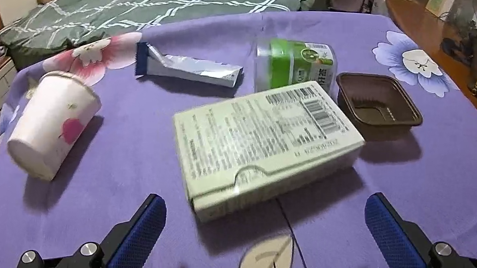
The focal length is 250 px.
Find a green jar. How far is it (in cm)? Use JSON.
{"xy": [295, 65], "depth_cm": 19.7}
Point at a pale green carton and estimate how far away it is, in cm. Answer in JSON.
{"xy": [265, 142], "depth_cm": 15.1}
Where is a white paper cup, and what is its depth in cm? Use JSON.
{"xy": [53, 125], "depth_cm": 14.4}
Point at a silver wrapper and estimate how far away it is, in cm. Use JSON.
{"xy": [189, 69], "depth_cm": 23.1}
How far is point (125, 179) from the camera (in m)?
0.162
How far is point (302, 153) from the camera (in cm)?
14.6
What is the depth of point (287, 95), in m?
0.182
